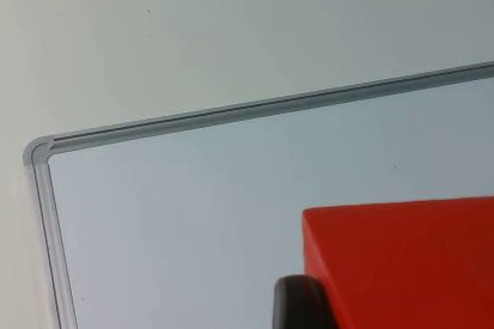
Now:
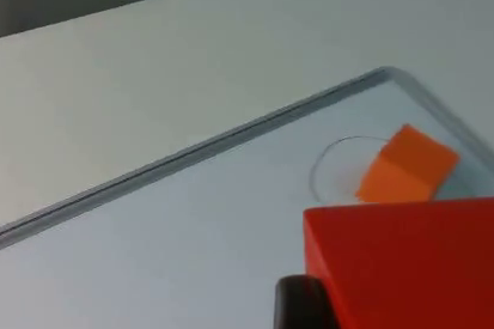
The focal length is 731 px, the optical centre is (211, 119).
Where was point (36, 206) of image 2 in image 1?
[287, 95]
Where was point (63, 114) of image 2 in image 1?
[321, 24]
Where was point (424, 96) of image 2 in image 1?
out of view
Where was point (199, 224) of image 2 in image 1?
[432, 141]
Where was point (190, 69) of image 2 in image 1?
[447, 5]
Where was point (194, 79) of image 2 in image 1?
[449, 14]
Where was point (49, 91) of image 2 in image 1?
[311, 2]
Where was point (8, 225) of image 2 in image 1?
[262, 105]
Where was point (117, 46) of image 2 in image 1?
out of view
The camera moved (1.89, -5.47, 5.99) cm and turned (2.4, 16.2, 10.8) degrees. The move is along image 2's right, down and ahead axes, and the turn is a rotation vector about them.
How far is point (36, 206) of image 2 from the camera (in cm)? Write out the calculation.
Match in image 1: (287, 95)
Lens distortion: small
With the camera's turn undone = (287, 95) rotated by (-2.4, -16.2, -10.8) degrees = (77, 131)
Shift in y = 131 - 206 = -75 px
Pixels from centre = 131 - 119 = 12 px
Depth = (focal length * move down - pixels from centre * move ahead) / shift = (731 * (-5.47) - 12 * 5.99) / (-75) = (-3998.57 - 71.88) / (-75) = -4070.45 / (-75) = 54.3 cm
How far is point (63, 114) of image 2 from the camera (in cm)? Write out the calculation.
Match in image 1: (321, 24)
Lens distortion: small
With the camera's turn undone = (321, 24) rotated by (-2.4, -16.2, -10.8) degrees = (97, 56)
Shift in y = 56 - 114 = -58 px
Pixels from centre = 56 - 119 = -63 px
Depth = (focal length * move down - pixels from centre * move ahead) / shift = (731 * (-5.47) - (-63) * 5.99) / (-58) = (-3998.57 - (-377.37)) / (-58) = -3621.2 / (-58) = 62.4 cm
